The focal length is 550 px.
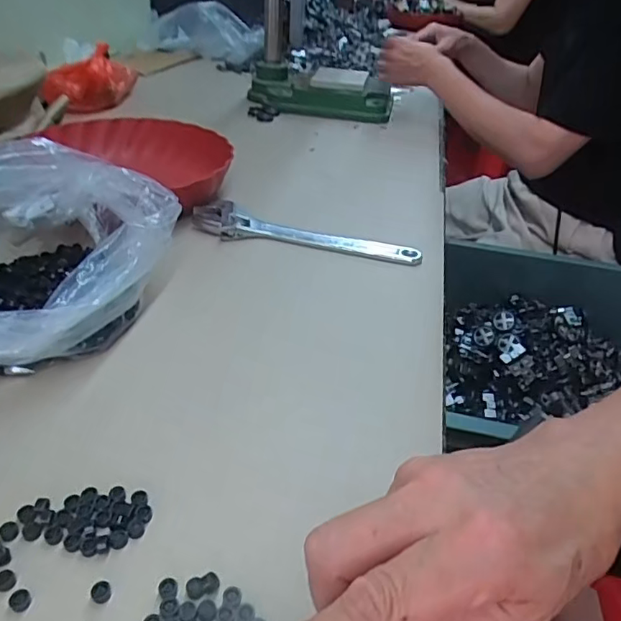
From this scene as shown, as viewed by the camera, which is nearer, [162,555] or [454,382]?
[162,555]

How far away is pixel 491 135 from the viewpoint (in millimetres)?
815

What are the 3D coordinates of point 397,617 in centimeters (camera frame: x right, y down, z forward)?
(2.7, 9.4, 16.7)

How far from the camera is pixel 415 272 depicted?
0.531 m

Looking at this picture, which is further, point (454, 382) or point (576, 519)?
point (454, 382)

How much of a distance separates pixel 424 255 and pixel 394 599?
407 millimetres

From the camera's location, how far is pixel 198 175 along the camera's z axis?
0.684m

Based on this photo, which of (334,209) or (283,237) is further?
(334,209)

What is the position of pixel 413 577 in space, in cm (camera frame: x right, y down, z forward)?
(3.2, 8.4, 17.2)

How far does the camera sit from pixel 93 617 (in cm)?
25.9

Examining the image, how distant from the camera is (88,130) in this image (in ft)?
2.252

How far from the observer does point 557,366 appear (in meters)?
0.594

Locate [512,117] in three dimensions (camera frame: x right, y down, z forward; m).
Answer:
(0.284, -0.271, 0.765)

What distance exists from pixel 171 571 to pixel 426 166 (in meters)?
0.636

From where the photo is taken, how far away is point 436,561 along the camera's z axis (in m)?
0.174

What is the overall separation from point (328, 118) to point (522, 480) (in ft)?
2.636

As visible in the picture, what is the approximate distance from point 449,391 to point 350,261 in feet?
0.747

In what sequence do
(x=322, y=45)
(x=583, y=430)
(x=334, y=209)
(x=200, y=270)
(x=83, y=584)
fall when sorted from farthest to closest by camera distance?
(x=322, y=45) > (x=334, y=209) > (x=200, y=270) > (x=83, y=584) > (x=583, y=430)

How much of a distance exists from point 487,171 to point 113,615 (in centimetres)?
118.5

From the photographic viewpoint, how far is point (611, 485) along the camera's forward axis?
0.716ft

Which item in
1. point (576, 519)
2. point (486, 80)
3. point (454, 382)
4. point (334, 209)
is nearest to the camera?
point (576, 519)

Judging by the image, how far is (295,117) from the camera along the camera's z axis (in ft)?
2.953

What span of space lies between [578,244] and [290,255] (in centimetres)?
58.2
